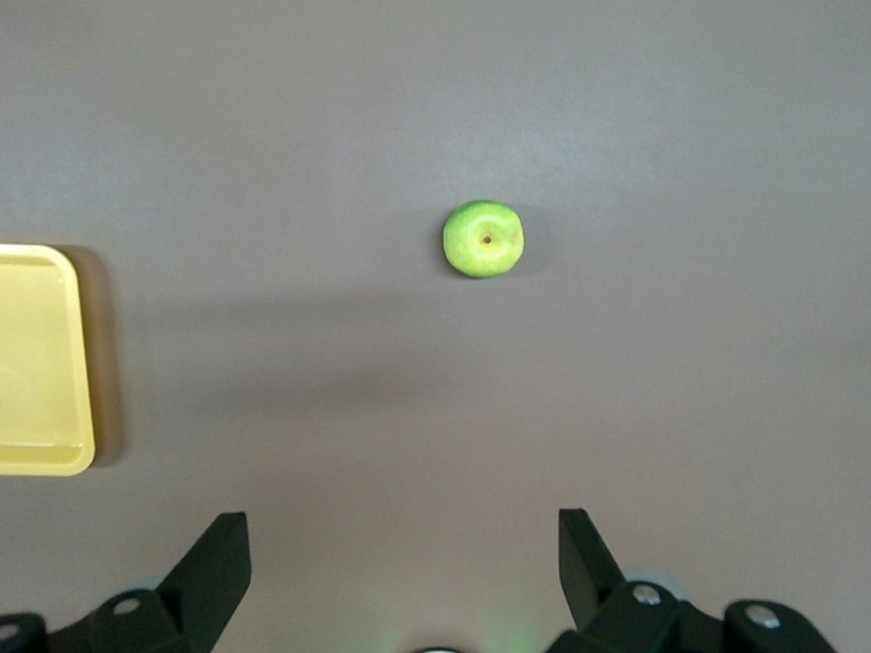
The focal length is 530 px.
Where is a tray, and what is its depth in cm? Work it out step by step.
Position in the image: (42, 355)
Opposite edges: (48, 246), (48, 475)
Size in the image = 475 - 246 = 229 px
Actual size ~ 26.4 cm
Distance from the camera = focal length * actual size / size in the image = 530 * 26.4 / 229 = 61.1 cm
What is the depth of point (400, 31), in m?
0.53
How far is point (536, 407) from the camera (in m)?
0.61
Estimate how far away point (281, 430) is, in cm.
62.1
